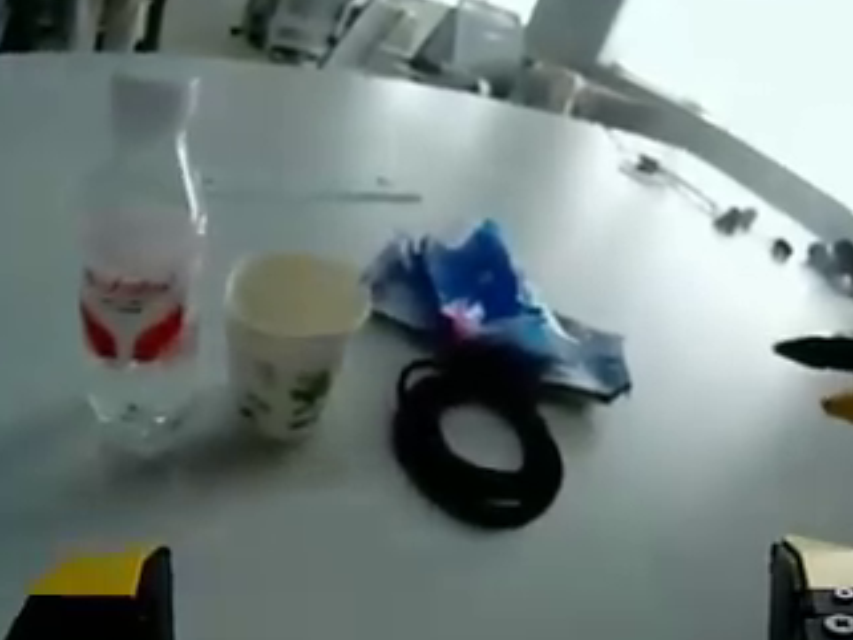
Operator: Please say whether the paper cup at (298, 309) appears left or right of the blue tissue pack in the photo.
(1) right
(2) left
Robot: (2)
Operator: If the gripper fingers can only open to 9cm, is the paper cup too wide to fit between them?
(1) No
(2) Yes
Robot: (1)
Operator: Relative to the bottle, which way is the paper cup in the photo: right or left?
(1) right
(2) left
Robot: (1)
